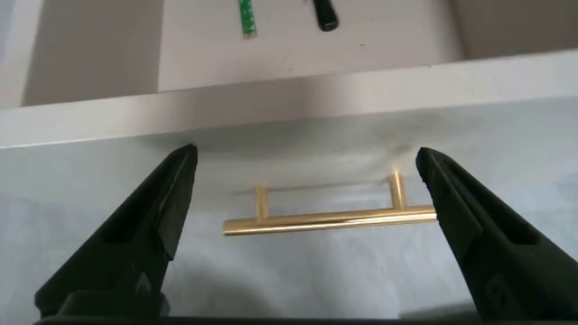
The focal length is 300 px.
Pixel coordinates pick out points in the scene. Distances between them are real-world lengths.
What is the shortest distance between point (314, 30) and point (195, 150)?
258 mm

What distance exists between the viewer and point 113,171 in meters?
0.16

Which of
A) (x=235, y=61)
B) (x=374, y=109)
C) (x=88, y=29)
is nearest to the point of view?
(x=374, y=109)

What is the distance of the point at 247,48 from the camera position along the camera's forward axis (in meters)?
0.34

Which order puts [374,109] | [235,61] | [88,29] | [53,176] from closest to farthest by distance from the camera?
[374,109]
[53,176]
[88,29]
[235,61]

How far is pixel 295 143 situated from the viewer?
14.3 cm

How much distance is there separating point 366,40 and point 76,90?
27.7 cm

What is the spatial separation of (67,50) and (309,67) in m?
0.21

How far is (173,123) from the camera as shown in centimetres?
12.6

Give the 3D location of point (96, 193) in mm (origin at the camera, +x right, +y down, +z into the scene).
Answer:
(-129, 22, 197)

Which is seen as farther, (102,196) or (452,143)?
(102,196)

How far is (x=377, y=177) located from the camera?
0.653 feet

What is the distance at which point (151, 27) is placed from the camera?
1.069 feet

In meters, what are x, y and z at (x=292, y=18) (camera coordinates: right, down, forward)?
(0.005, -0.166, 0.342)

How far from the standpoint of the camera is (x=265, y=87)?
4.94 inches

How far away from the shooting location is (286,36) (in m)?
0.34

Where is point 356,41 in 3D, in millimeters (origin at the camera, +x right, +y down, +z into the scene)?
(76, -134, 327)

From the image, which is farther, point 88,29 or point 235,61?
point 235,61

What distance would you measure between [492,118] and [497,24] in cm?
17.1

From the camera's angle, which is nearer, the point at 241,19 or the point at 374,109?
the point at 374,109

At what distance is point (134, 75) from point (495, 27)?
32.4 centimetres

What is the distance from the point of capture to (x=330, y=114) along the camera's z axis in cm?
11.8

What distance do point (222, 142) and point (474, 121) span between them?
0.11 meters
